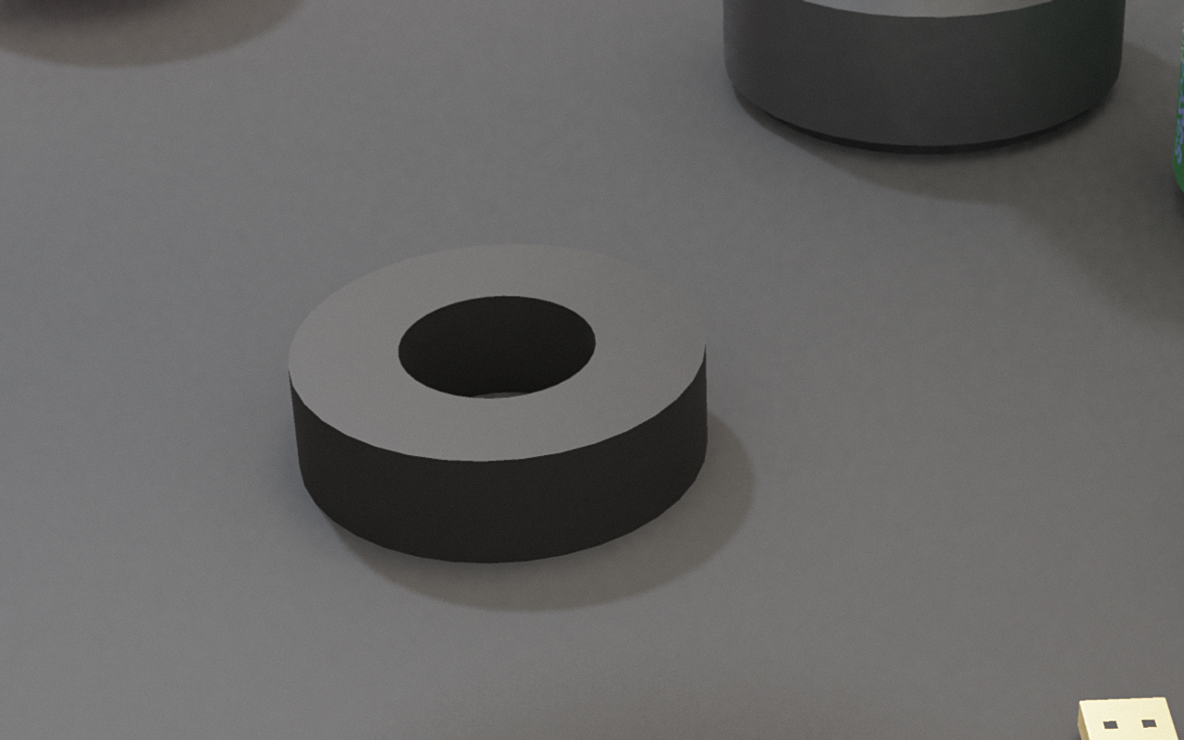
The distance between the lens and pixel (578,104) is 56.3 cm.
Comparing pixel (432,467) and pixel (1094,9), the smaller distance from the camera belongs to pixel (432,467).
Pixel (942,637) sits 40.8 cm from the camera.
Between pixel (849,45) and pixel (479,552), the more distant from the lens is pixel (849,45).
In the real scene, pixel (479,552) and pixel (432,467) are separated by 1.7 cm, point to point.
